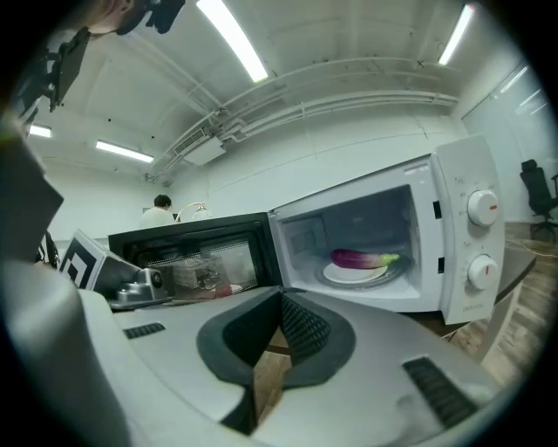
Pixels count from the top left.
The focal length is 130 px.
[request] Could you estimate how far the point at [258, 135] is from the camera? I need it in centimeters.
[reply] 249.1 cm
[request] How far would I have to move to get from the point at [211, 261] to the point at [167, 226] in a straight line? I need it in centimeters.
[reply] 10.8 cm
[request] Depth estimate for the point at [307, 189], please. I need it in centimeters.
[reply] 224.3 cm
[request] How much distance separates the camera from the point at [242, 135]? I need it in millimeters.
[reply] 2239 mm
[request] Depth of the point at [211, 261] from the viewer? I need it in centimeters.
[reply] 24.6 cm
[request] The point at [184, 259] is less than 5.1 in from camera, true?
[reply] No
